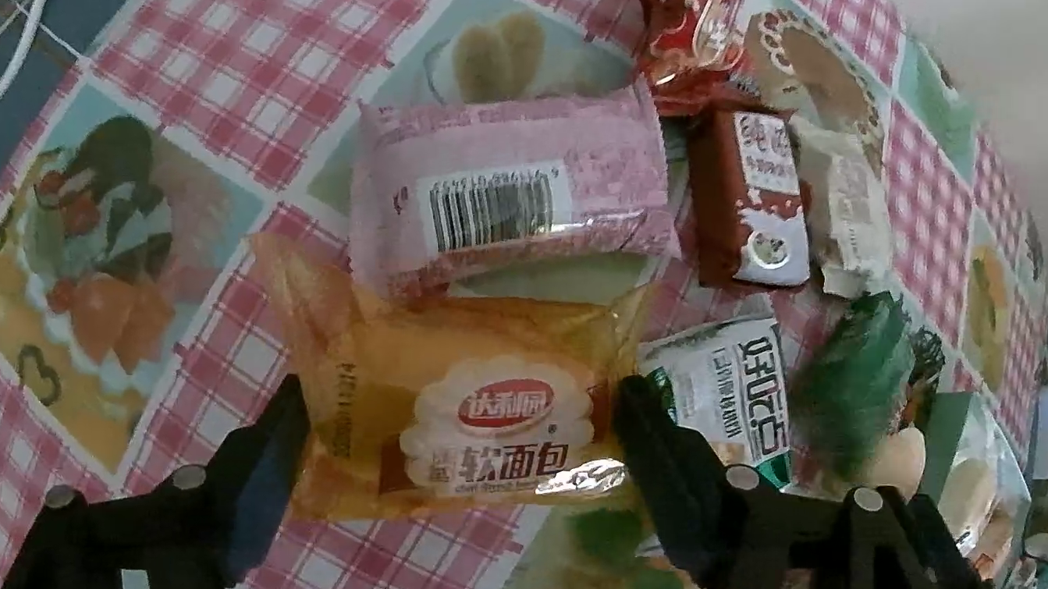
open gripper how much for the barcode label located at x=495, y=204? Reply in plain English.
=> Around 0.7 in, I'd say.
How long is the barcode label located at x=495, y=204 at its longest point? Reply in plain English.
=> around 1.6 in
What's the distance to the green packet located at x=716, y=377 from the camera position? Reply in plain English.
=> Around 5.1 in.
